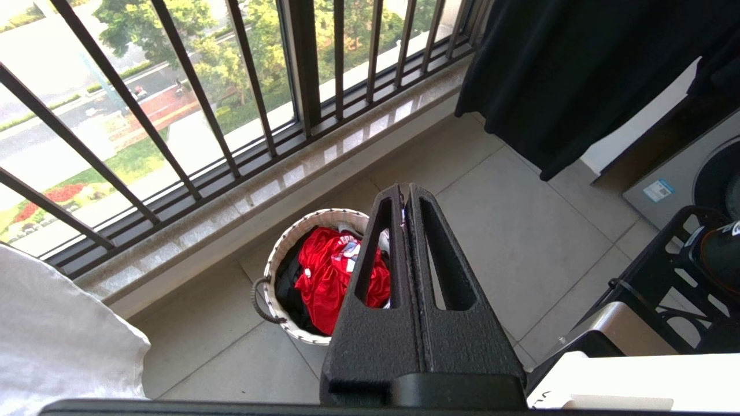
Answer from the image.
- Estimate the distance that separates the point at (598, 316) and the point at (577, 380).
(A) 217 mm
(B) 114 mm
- B
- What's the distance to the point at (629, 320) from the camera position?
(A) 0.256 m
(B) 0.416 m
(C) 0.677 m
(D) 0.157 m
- B
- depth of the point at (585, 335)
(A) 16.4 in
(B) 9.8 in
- A
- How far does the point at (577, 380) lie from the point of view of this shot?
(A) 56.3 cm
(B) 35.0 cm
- B
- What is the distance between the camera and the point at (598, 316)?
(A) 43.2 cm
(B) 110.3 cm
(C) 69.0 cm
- A
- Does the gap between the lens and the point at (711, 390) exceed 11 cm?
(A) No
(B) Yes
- B
